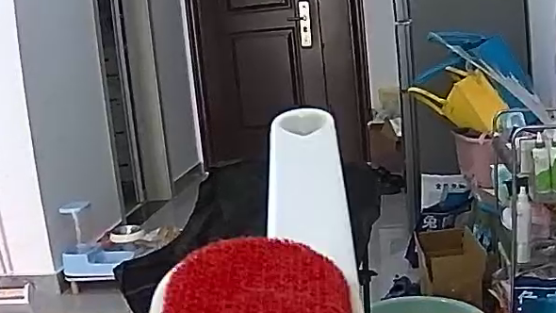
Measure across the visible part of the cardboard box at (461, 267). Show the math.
Real size ~ 20.6 cm
Edge pixels: (421, 272), (485, 265)
Size in pixels = sqrt((485 - 421)**2 + (272 - 265)**2) = 64 px
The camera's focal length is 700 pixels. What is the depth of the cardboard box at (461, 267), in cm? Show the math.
Distance = focal length * real size / size in pixels = 700 * 20.6 / 64 = 225.3 cm
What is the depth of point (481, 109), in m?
2.376
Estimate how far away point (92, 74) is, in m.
3.264
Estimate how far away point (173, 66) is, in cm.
435.6
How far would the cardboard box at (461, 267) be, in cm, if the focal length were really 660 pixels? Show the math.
Distance = focal length * real size / size in pixels = 660 * 20.6 / 64 = 212.4 cm
